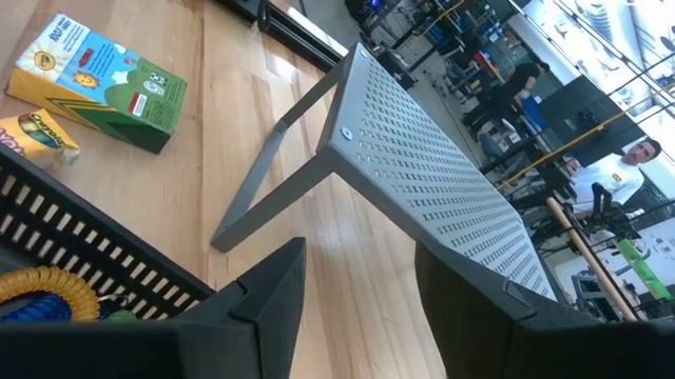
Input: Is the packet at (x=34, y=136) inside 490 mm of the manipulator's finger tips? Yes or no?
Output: yes
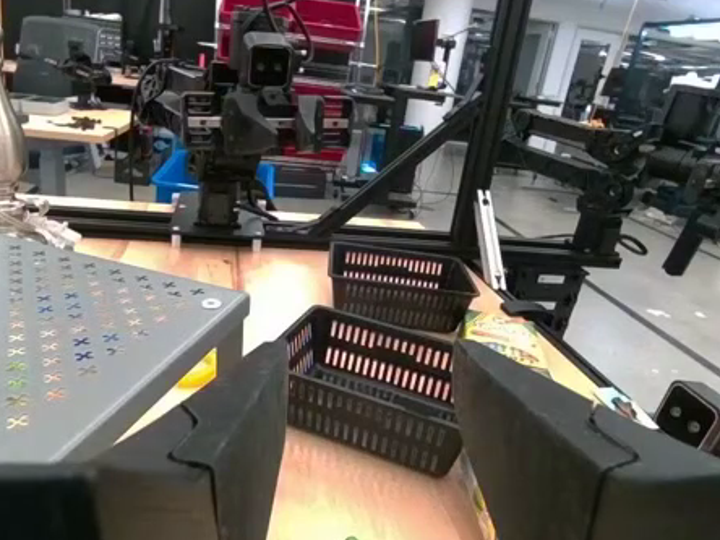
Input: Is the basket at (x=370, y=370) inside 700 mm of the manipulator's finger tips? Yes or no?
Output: yes
